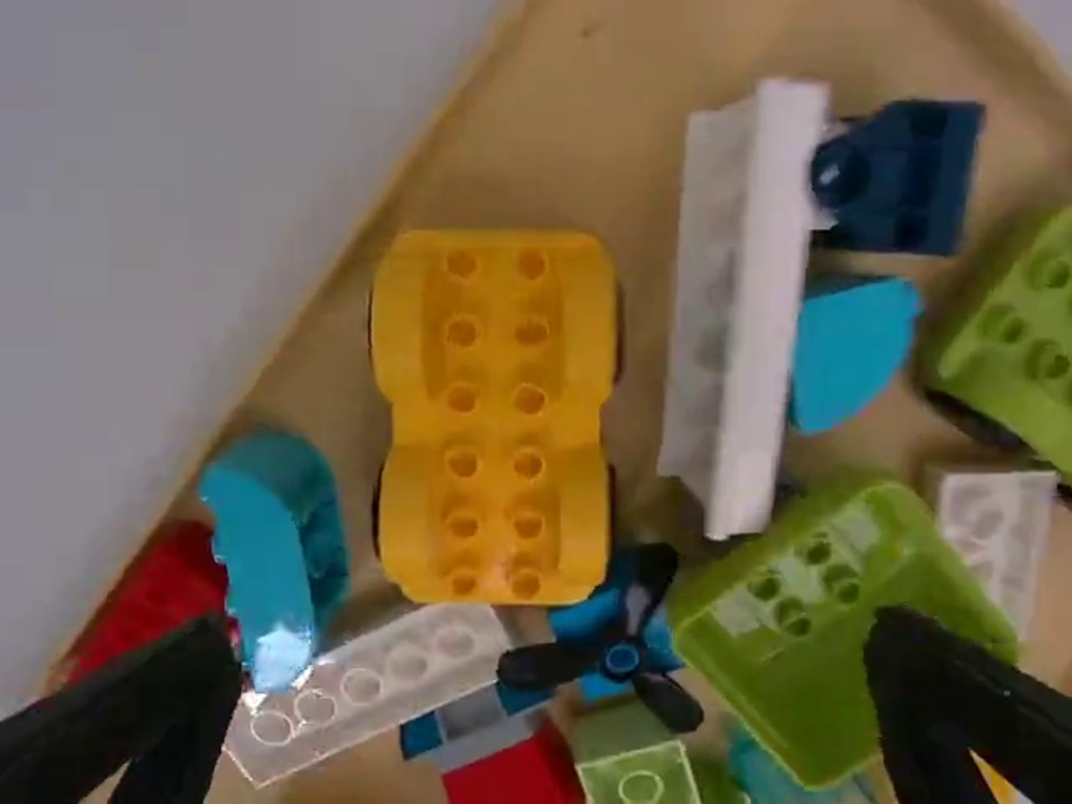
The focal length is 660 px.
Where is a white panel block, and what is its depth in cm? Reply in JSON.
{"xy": [737, 302], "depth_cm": 14.1}
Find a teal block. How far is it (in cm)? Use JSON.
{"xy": [277, 553], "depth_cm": 16.4}
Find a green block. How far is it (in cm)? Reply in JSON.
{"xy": [821, 612], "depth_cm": 18.1}
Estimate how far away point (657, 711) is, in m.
0.19
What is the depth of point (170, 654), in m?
0.08
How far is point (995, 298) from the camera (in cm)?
16.3
